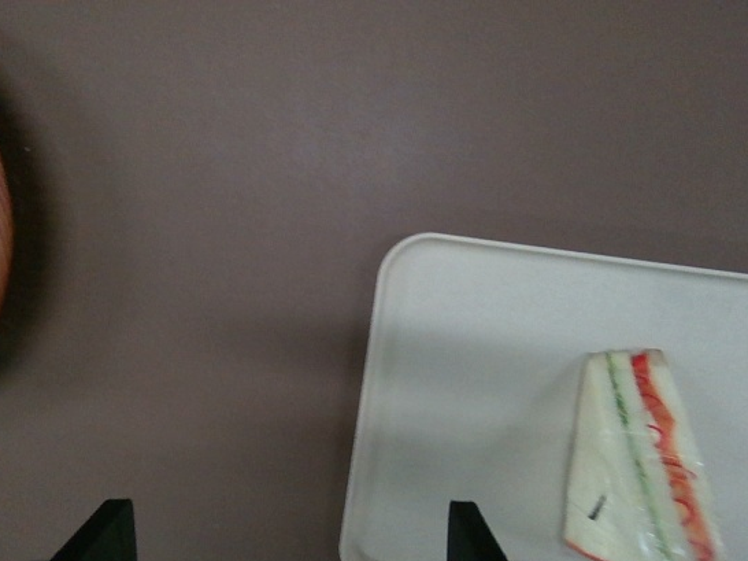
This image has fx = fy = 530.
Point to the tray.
[470, 399]
